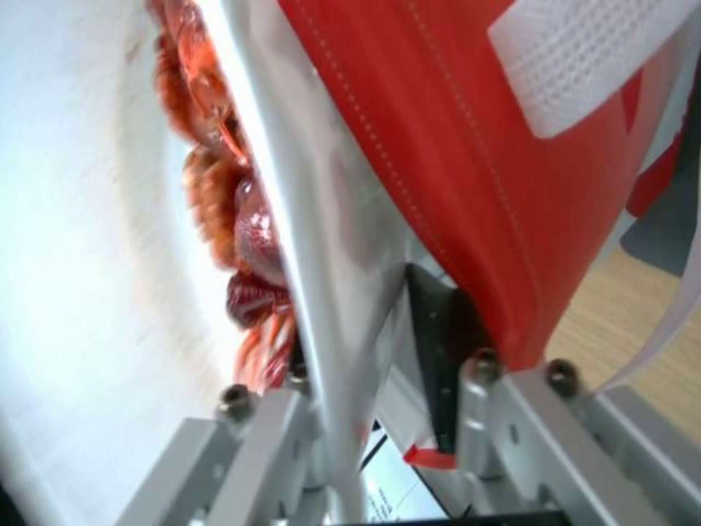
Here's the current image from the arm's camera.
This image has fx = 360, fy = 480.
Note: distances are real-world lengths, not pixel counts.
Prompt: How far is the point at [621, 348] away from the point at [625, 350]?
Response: Straight line: 0.4cm.

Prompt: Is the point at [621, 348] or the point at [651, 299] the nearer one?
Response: The point at [651, 299] is closer to the camera.

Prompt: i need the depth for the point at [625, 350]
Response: The camera is 42.8cm from the point at [625, 350].

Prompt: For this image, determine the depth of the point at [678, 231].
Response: It's 32.0cm away.

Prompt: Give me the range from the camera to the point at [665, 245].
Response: Roughly 33.4cm.

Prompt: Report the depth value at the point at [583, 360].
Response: I'd estimate 49.5cm.

